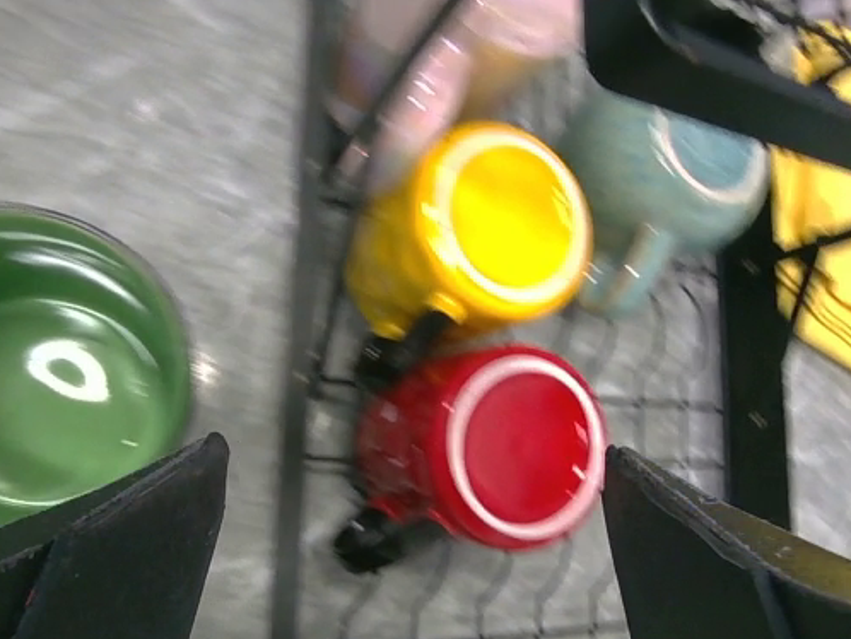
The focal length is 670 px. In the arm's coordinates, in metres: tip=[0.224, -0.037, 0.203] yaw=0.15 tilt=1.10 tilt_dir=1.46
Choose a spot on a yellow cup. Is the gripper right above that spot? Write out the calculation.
Yellow cup: at (474, 246)
Going straight down, the gripper lands at: (246, 471)
Gap right in the image ≈ 0.062 m
Gap up in the image ≈ 0.087 m
Image right, in the arm's axes = (cos(yaw), sin(yaw)) = (cos(0.15), sin(0.15)) = (0.989, 0.149)
Image up, in the arm's axes = (-sin(yaw), cos(yaw)) = (-0.149, 0.989)
Move = gap right × image right + gap up × image up = 0.062 × (0.989, 0.149) + 0.087 × (-0.149, 0.989) = (0.048, 0.095) m
New position = tip + move = (0.224, -0.037) + (0.048, 0.095) = (0.272, 0.058) m
Distance to move = √(0.048² + 0.095²) = 0.106 m
Lined up (within 0.02 m)? 0.106 ≥ 0.02, so no
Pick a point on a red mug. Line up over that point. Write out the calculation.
Red mug: at (482, 446)
Going straight down, the gripper lands at: (246, 471)
Gap right in the image ≈ 0.067 m
Gap up in the image ≈ 0.009 m
Image right, in the arm's axes = (cos(yaw), sin(yaw)) = (cos(0.15), sin(0.15)) = (0.989, 0.149)
Image up, in the arm's axes = (-sin(yaw), cos(yaw)) = (-0.149, 0.989)
Move = gap right × image right + gap up × image up = 0.067 × (0.989, 0.149) + 0.009 × (-0.149, 0.989) = (0.065, 0.019) m
New position = tip + move = (0.224, -0.037) + (0.065, 0.019) = (0.289, -0.018) m
Distance to move = √(0.065² + 0.019²) = 0.068 m
Lined up before the move (within 0.02 m)? 0.068 ≥ 0.02, so no
